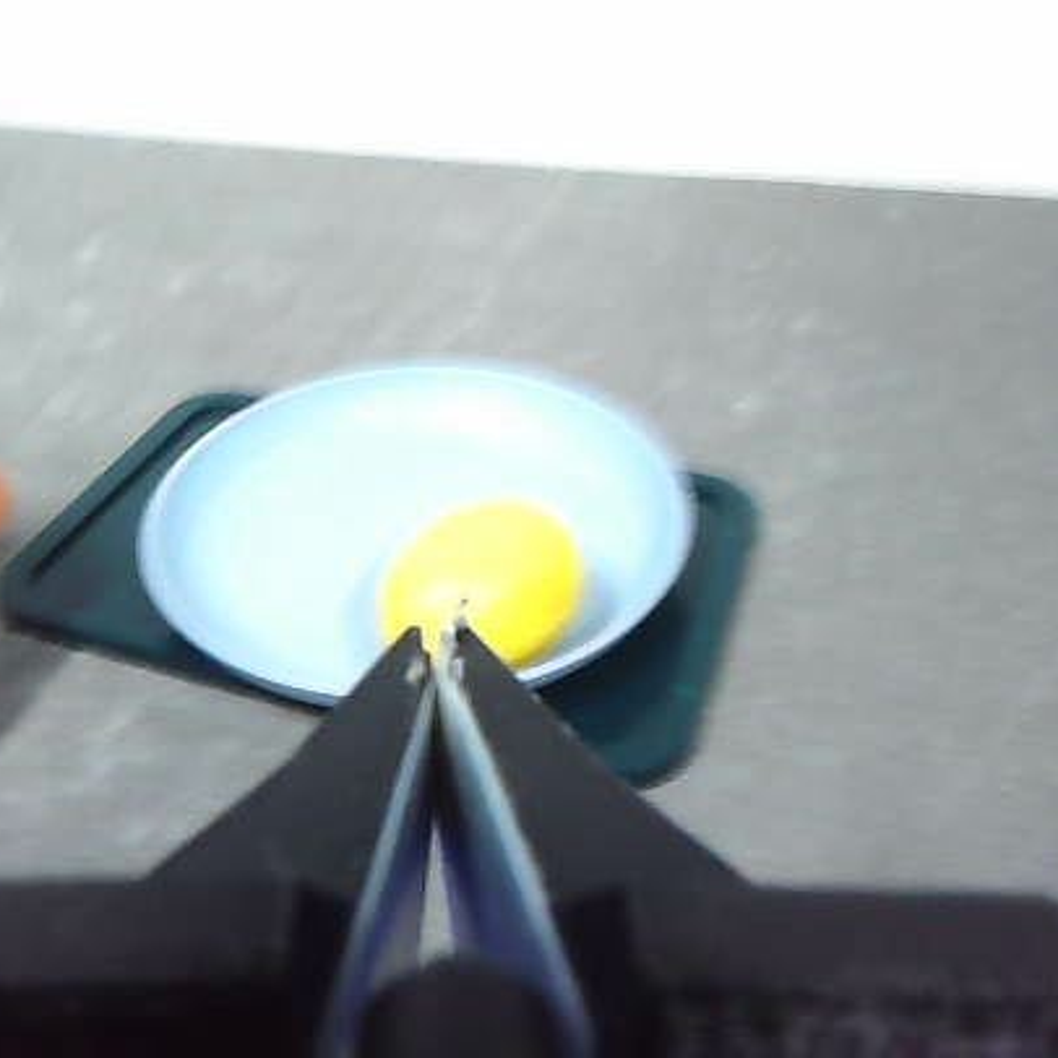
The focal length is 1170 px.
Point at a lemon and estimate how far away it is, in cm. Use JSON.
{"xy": [501, 564], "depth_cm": 36.4}
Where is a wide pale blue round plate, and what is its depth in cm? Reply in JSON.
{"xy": [269, 535], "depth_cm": 45.0}
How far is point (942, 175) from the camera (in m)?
0.71
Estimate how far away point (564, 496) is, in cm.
45.8
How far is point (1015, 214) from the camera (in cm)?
67.2
